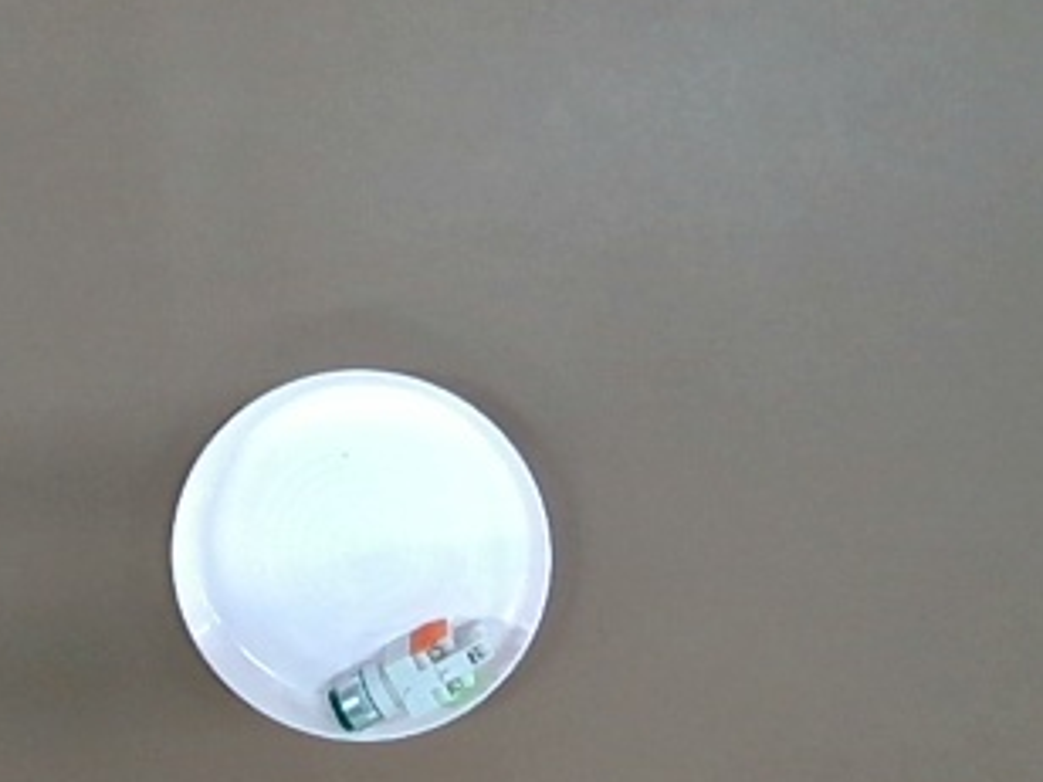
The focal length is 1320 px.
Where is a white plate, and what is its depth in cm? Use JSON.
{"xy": [360, 509], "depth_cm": 64.5}
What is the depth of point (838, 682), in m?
0.651
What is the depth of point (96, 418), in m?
0.650
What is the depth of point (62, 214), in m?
0.636
